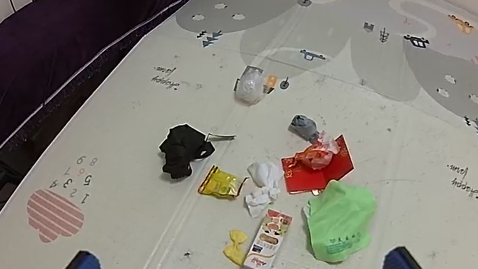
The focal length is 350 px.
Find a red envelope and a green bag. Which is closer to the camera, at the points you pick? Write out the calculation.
Red envelope: at (300, 178), depth ≈ 71.8 cm
Green bag: at (338, 217), depth ≈ 62.6 cm
Depths: 62.6 < 71.8
Answer: green bag
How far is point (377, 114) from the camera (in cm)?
82.3
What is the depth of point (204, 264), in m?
0.610
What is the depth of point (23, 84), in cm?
71.2
